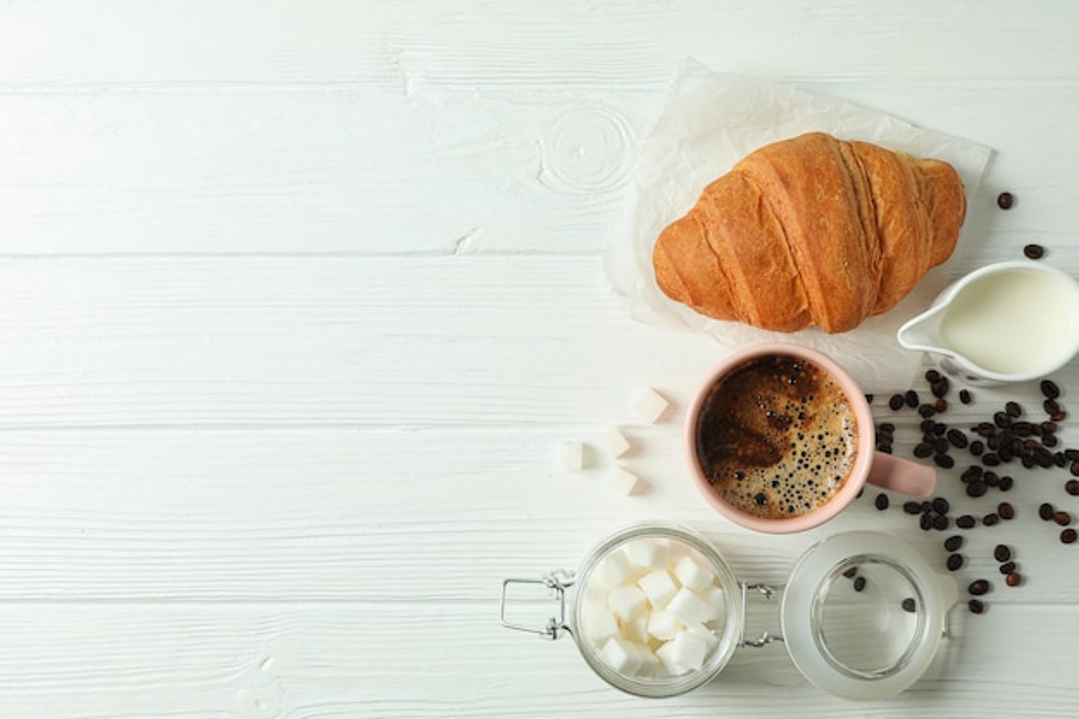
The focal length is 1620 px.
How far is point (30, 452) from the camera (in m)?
0.86
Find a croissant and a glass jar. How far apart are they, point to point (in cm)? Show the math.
Croissant: pixel (810, 233), depth ≈ 76.8 cm
Glass jar: pixel (700, 612), depth ≈ 79.1 cm
Gap across the image ≈ 19.0 cm
Depth gap = 79.1 - 76.8 = 2.3 cm
Straight-line distance = sqrt(gap across the image^2 + depth gap^2) = sqrt(19.0^2 + 2.3^2) = 19.1 cm
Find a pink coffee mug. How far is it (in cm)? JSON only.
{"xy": [854, 478], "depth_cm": 77.9}
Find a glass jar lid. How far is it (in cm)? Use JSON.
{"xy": [864, 614], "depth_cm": 81.7}
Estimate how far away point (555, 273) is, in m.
0.84
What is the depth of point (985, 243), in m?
0.83
